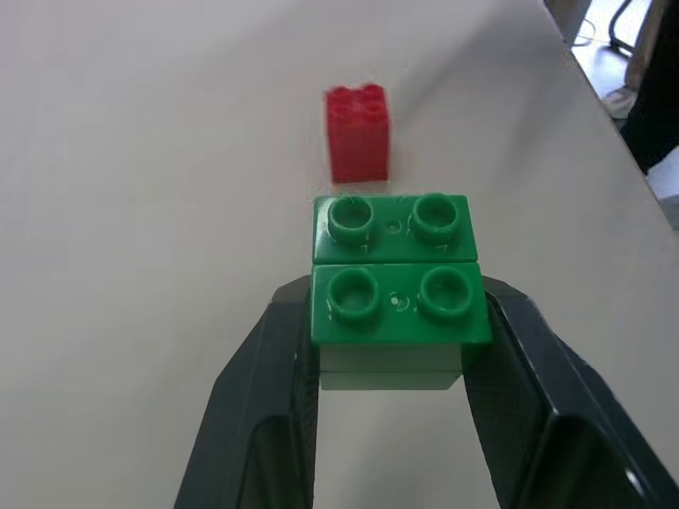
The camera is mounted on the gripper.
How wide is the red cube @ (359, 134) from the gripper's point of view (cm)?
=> 3.0 cm
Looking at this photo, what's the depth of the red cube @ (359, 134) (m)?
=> 0.207 m
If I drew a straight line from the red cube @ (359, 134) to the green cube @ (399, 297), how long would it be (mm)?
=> 148 mm
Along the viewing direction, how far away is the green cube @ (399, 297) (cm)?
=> 7.6 cm
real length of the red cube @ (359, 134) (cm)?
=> 4.9 cm
